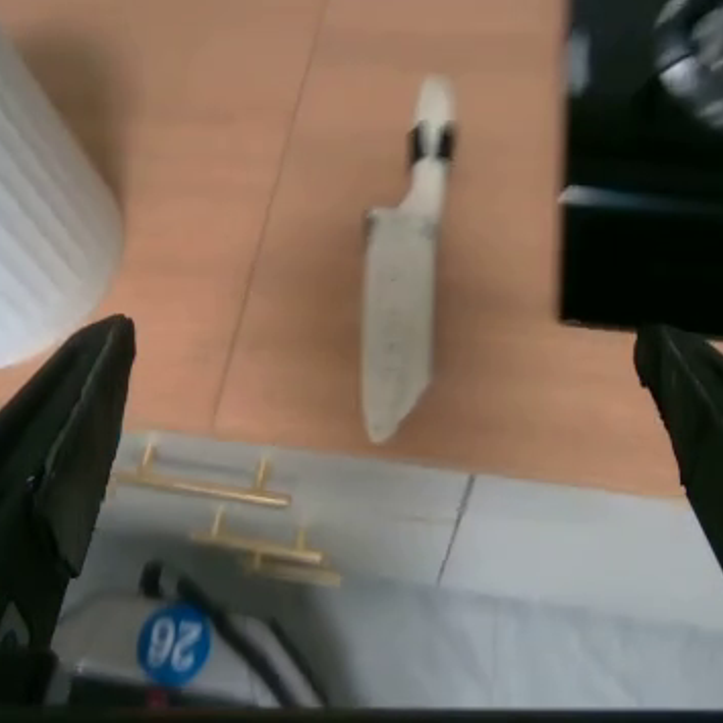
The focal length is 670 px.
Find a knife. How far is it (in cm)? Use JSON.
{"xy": [402, 314], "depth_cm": 41.9}
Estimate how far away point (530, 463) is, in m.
0.390
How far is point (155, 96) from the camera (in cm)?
52.7
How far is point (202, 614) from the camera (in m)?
1.124
